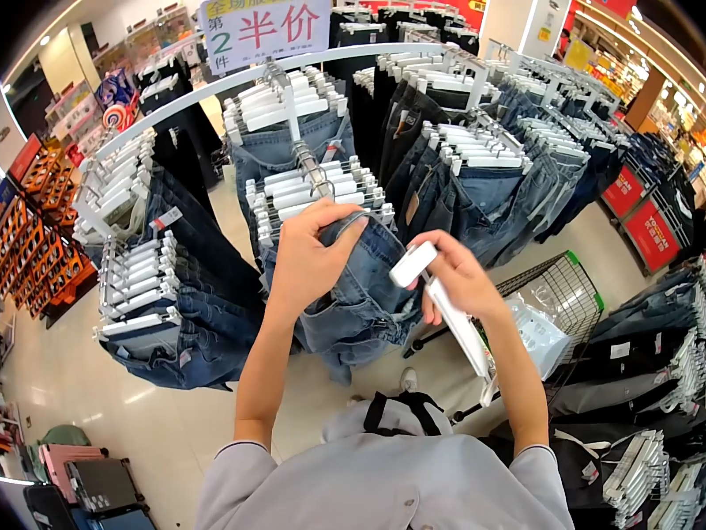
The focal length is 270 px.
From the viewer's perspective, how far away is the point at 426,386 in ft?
4.606

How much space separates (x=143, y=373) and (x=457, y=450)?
0.830 m

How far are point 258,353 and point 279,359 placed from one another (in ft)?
0.084

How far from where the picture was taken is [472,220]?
838 mm

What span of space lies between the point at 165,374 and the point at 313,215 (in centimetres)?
76.9

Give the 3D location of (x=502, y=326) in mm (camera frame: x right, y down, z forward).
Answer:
(199, 80, 314)

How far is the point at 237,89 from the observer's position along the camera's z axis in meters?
0.655

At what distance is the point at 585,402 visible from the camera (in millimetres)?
810

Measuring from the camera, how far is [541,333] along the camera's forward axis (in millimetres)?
1028

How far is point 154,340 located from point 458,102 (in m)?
1.154

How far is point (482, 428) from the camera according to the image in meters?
1.168

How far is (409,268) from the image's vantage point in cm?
30.4

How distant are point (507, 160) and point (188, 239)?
0.981 meters

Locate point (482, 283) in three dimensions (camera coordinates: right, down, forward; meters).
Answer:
(0.160, 0.021, 0.308)

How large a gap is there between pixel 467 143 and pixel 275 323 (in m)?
0.780

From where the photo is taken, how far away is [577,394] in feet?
2.846

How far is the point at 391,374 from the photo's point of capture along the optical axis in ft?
5.045

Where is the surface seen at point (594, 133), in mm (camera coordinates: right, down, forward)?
(1327, -773, 907)
